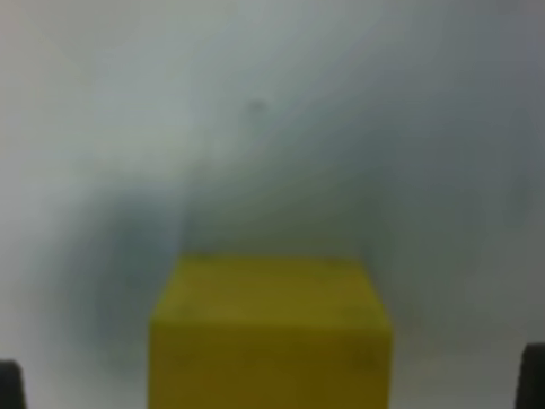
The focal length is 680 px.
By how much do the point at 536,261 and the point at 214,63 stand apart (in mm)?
79

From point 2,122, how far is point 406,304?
0.10 metres

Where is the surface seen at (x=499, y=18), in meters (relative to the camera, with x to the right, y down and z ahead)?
(0.045, -0.037, 0.140)

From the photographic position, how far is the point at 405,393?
0.15m

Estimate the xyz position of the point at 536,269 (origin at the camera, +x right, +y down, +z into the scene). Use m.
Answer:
(0.055, 0.014, 0.148)

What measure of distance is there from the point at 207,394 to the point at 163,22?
0.07m

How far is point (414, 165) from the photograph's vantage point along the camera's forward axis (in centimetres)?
14.4

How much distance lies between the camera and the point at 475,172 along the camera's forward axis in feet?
0.47

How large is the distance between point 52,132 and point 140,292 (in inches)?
1.55

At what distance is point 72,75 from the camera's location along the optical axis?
0.14 m

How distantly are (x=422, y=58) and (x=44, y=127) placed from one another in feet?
0.26

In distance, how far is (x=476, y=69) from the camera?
0.14 meters

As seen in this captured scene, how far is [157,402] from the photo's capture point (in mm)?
113

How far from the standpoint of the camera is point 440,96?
0.467 ft

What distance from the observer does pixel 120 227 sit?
0.15 m

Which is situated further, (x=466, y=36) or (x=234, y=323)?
(x=466, y=36)

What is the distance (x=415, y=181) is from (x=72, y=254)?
76mm

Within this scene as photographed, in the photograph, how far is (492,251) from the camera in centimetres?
14.7

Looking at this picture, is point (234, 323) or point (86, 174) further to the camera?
point (86, 174)

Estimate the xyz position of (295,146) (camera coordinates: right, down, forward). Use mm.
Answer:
(5, -12, 144)
